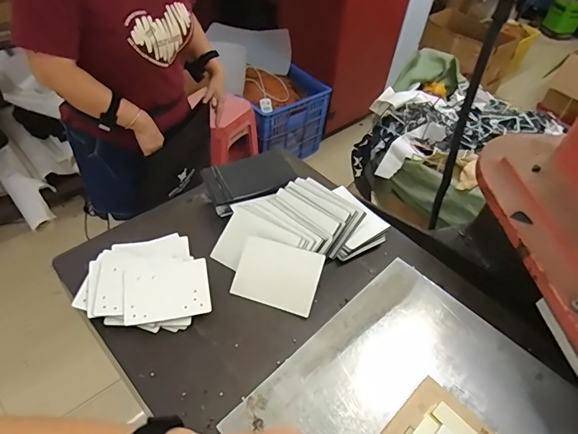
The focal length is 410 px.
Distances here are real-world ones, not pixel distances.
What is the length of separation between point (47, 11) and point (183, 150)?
1.492 feet

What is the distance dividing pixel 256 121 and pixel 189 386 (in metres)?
1.575

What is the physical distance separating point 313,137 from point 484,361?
1.905 metres

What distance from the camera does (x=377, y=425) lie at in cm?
41.6

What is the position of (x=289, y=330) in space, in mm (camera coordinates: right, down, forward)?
(0, 141, 511)

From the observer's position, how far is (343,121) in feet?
8.229

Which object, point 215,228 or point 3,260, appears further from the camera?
point 3,260

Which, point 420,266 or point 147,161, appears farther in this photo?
point 147,161

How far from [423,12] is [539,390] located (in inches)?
91.29

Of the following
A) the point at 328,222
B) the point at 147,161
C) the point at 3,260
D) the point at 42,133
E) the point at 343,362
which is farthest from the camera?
the point at 42,133

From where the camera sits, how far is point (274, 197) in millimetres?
602

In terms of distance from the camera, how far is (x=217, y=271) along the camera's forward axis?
0.545 meters

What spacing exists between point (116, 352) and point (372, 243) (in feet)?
1.214

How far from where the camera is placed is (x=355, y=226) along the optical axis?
58.9 centimetres

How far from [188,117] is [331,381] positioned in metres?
0.892

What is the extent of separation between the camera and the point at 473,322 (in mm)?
514

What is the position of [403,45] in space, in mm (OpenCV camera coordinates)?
(660, -987, 2359)

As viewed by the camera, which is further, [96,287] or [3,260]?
[3,260]

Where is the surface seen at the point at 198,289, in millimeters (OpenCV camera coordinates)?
(-114, 91, 516)

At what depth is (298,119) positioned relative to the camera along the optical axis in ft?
6.765

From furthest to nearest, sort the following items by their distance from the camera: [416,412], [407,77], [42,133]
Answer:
[42,133]
[407,77]
[416,412]

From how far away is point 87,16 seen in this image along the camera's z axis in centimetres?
81.9

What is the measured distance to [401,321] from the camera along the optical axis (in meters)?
0.502
